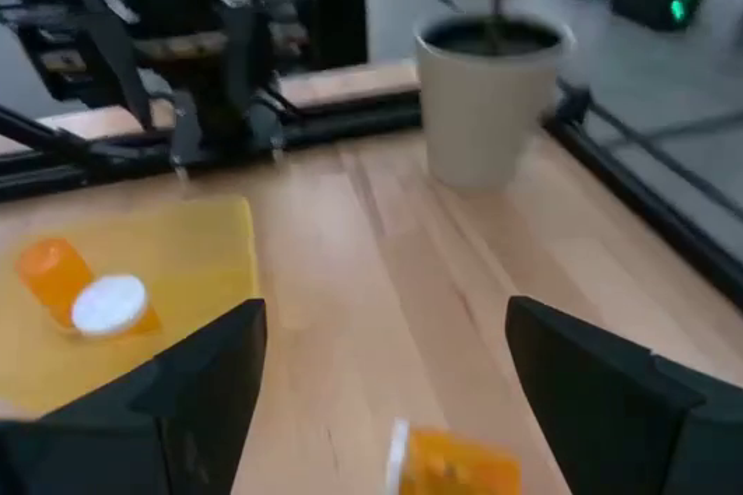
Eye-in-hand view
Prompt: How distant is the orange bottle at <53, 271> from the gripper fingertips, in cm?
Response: 30.8 centimetres.

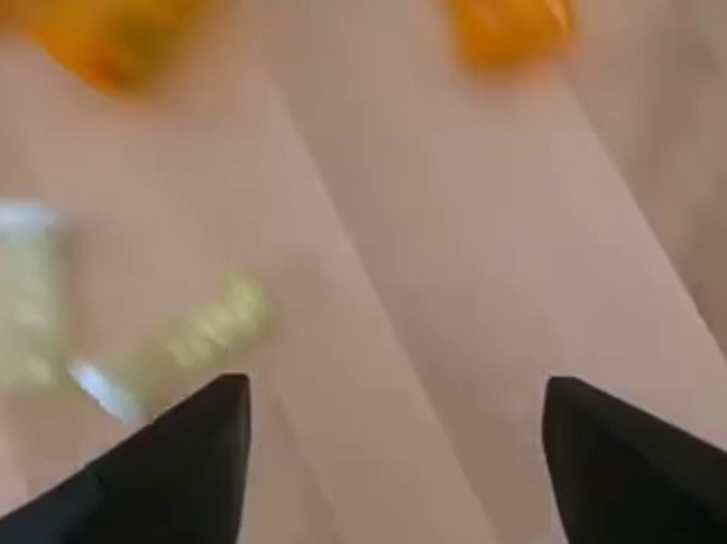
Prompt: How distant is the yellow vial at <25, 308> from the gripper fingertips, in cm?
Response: 18.1 centimetres.

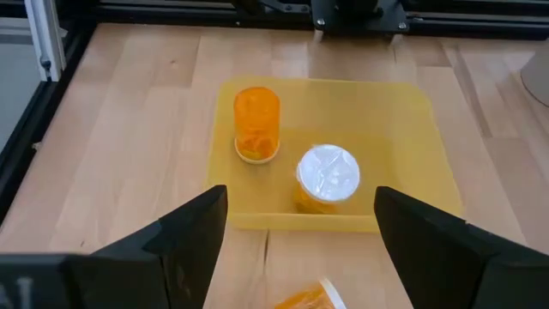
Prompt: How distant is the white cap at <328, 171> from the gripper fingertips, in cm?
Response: 10.4 centimetres.

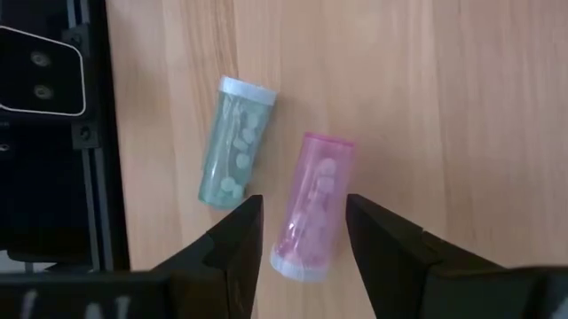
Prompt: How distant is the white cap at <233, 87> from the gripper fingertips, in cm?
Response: 6.1 centimetres.

